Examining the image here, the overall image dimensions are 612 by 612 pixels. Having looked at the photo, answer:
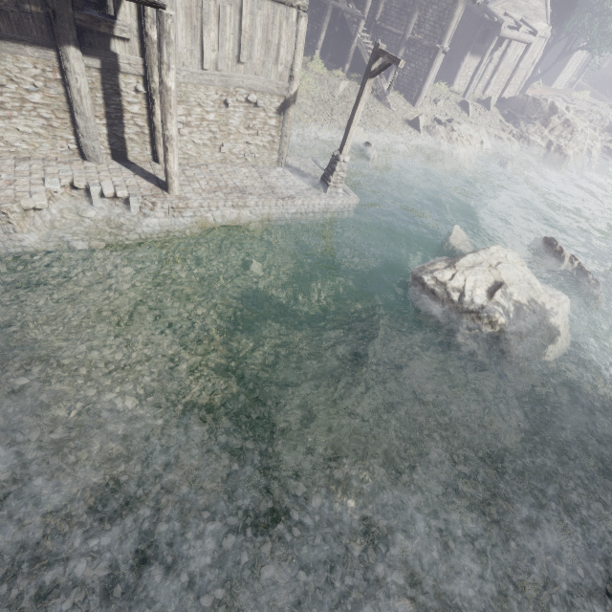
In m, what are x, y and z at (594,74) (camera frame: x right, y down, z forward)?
(47.79, -38.44, 50.72)

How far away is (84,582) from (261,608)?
2.79m

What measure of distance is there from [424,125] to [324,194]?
14.4 m

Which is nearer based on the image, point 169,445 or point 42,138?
point 169,445

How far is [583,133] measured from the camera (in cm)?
2786

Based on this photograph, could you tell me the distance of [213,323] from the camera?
857cm

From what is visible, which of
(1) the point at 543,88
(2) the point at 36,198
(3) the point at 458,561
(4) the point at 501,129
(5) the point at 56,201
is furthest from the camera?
(1) the point at 543,88

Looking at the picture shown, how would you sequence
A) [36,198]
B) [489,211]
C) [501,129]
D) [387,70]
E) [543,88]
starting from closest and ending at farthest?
[36,198] → [489,211] → [387,70] → [501,129] → [543,88]

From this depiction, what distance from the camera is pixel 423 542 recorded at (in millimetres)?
6074

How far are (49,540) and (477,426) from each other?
30.9ft

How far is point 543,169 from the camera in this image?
1008 inches

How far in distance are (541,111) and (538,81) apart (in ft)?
59.1

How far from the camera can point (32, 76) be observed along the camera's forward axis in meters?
8.20

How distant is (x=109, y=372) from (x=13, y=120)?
7.88m

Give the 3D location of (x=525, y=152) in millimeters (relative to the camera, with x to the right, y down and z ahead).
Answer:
(18781, -13135, 26188)

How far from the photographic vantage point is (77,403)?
255 inches

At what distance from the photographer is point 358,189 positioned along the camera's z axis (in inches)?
612

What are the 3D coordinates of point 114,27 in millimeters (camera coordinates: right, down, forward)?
(-5130, -7458, 8188)

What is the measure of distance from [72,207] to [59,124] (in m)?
2.38

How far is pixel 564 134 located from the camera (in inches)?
1013

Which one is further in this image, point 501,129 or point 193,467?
point 501,129

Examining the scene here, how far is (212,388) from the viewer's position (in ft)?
24.1

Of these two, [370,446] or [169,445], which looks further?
[370,446]
